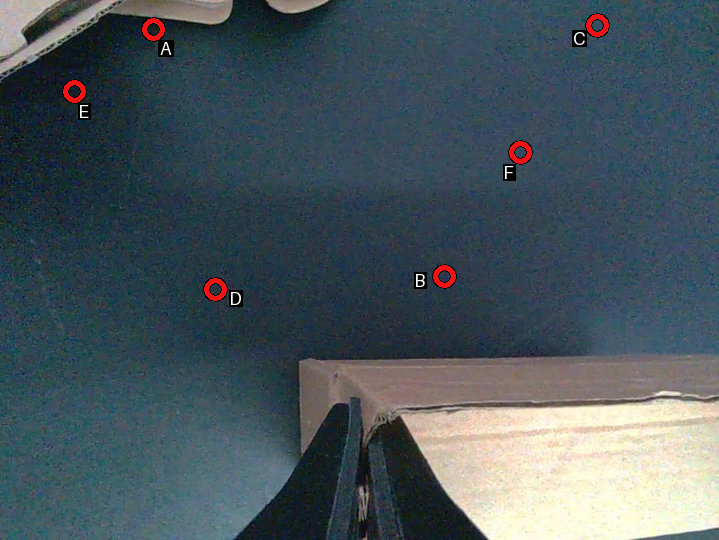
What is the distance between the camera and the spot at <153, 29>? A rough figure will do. 8 inches
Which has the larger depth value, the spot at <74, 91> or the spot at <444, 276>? the spot at <444, 276>
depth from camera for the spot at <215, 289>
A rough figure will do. 8 inches
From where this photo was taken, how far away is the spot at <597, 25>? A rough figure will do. 12 inches
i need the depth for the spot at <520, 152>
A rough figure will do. 10 inches
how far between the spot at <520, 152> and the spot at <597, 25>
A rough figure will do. 5 inches
